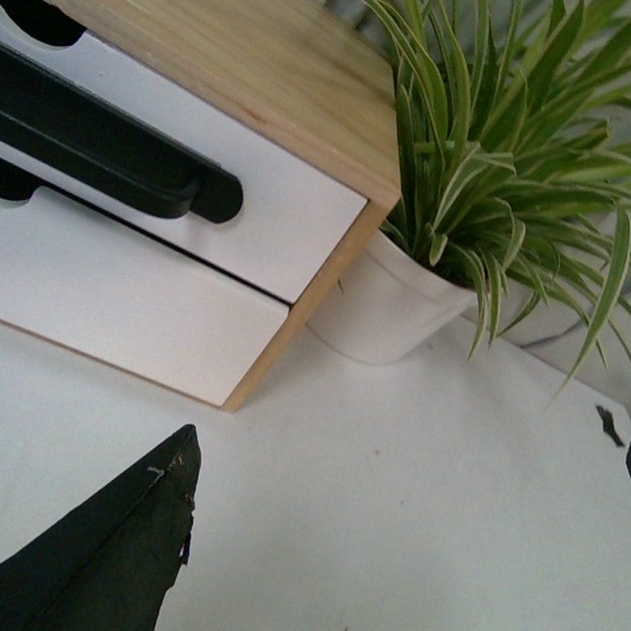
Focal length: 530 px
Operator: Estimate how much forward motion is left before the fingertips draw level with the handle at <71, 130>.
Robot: Around 15.2 cm to go.
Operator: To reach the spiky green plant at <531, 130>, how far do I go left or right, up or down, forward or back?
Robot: 11.3 cm to the right, 0.1 cm up and 31.8 cm forward.
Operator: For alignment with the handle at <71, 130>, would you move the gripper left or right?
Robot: Easy: left.
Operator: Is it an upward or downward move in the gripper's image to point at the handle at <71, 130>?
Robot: Looks like up.
